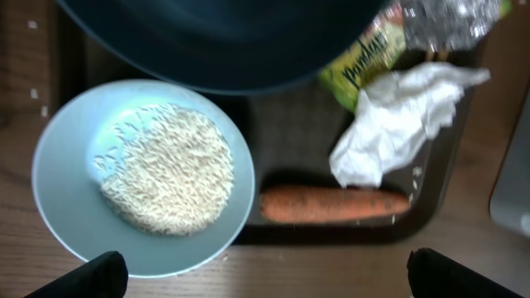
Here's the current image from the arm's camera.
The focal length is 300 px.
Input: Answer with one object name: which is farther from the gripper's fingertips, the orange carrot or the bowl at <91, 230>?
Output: the bowl
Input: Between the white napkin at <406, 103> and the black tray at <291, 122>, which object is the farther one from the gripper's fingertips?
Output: the white napkin
